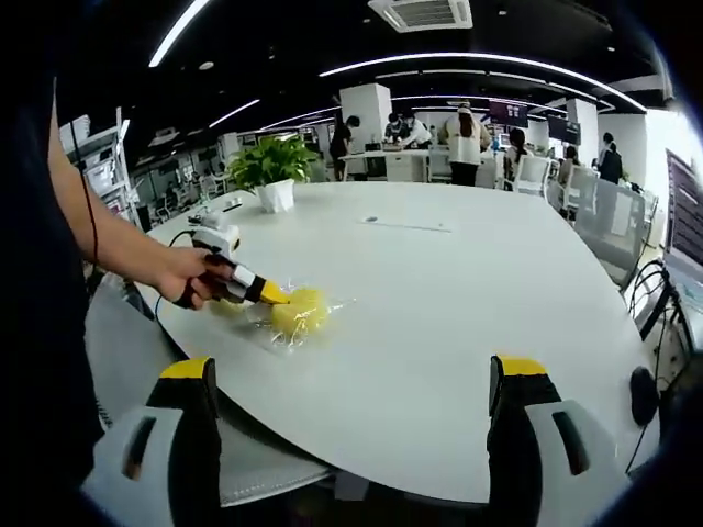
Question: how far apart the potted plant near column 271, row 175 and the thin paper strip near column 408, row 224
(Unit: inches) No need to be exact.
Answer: roughly 22 in

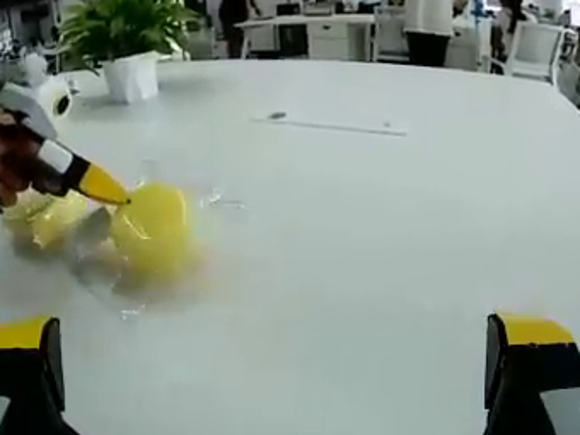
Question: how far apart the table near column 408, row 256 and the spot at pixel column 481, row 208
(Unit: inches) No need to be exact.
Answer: roughly 5 in

